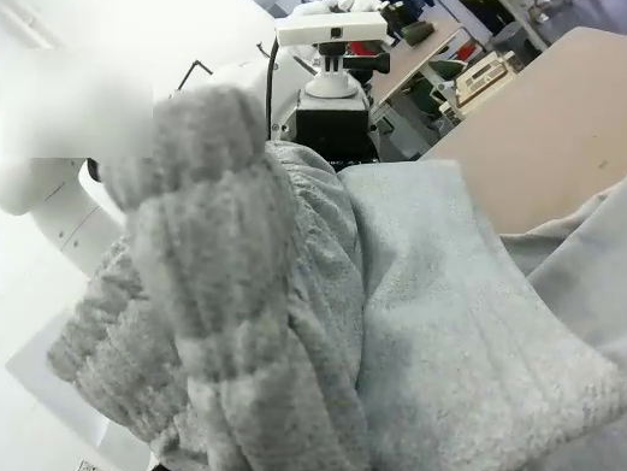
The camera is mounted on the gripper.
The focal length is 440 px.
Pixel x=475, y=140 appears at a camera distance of 62.9 cm.
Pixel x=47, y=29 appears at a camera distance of 319.5 cm.
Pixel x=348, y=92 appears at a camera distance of 30.0 cm.
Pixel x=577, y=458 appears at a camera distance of 20.5 cm.
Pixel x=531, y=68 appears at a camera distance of 63.2 cm.
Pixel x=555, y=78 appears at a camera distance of 54.2 cm.
